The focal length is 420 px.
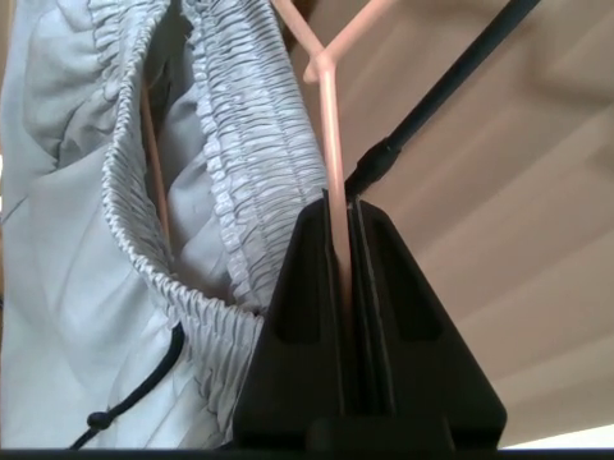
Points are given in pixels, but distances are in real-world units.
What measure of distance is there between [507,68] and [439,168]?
0.189 m

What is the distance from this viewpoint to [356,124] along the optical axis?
25.69 inches

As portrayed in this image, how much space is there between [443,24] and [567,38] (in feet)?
0.502

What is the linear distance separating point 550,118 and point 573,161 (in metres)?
0.096

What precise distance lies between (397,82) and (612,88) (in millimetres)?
282

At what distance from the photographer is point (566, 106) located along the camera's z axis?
0.568m

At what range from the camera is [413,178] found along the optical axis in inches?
28.22

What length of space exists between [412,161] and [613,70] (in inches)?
11.45

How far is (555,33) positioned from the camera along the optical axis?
0.501m

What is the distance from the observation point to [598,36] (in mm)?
494

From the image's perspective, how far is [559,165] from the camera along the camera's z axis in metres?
0.640

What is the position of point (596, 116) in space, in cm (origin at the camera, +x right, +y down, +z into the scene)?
(40.8, -16.0, 57.0)

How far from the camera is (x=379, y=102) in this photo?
2.029 ft

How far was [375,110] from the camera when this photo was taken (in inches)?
24.85

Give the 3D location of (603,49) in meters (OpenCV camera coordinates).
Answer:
(0.369, -0.226, 0.504)

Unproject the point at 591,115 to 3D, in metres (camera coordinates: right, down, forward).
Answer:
(0.400, -0.161, 0.570)

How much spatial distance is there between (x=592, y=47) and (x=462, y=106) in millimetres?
167

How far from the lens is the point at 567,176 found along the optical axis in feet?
2.143
